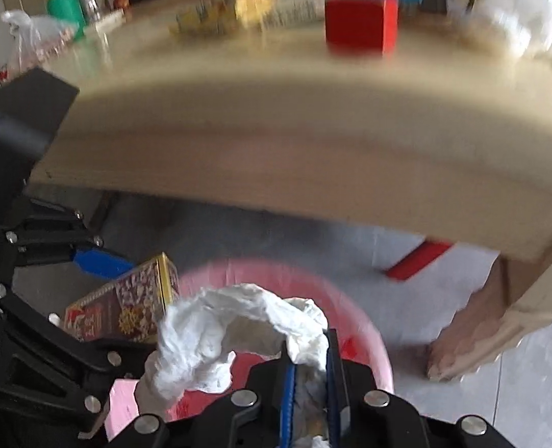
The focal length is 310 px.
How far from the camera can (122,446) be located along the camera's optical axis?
0.051 meters

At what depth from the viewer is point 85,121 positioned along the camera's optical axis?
0.196 m

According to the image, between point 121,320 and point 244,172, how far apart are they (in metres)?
0.117

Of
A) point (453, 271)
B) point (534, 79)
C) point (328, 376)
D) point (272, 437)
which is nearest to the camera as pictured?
point (272, 437)

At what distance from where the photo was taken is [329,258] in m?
0.627

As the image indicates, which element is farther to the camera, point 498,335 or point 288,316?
point 498,335

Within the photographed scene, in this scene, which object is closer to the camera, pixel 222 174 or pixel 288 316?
pixel 288 316

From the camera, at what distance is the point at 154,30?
275 mm

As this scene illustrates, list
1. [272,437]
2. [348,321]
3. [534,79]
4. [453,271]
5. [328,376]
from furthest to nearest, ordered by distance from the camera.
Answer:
[453,271] > [348,321] > [534,79] > [328,376] > [272,437]

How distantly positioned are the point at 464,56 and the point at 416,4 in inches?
2.75

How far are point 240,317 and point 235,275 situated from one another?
0.683ft

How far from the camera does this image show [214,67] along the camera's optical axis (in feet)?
0.494

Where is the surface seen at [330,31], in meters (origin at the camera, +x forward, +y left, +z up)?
(0.132, -0.024, 0.096)

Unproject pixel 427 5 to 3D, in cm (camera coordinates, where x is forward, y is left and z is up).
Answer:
(17.0, -10.4, 16.7)

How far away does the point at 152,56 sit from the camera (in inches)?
7.62

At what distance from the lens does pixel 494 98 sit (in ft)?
0.360

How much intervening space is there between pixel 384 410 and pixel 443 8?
246 millimetres

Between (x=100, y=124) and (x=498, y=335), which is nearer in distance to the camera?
(x=100, y=124)

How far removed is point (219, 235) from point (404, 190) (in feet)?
1.886

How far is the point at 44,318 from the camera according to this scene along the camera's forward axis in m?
0.103

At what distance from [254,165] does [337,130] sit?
0.061 meters

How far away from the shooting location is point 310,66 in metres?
0.135

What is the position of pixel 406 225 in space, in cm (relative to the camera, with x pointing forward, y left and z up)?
(19.5, -8.6, 0.1)
